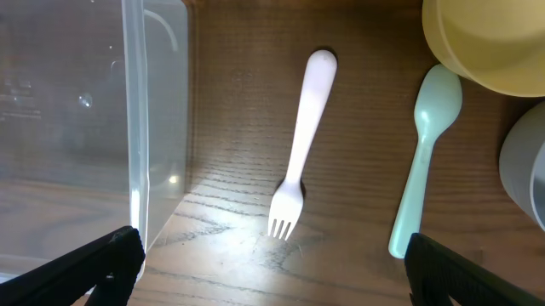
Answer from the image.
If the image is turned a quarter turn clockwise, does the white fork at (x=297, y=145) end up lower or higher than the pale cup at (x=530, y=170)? higher
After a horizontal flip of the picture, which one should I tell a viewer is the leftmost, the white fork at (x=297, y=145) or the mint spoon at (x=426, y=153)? the mint spoon
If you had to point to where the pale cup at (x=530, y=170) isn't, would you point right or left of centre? left
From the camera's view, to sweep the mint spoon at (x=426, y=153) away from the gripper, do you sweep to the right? yes
